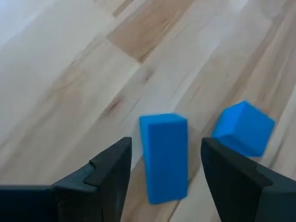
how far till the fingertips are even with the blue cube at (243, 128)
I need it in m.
0.034 m
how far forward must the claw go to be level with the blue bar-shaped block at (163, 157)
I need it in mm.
25 mm
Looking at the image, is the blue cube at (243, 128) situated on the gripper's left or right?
right
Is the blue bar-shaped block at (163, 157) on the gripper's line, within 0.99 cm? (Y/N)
N
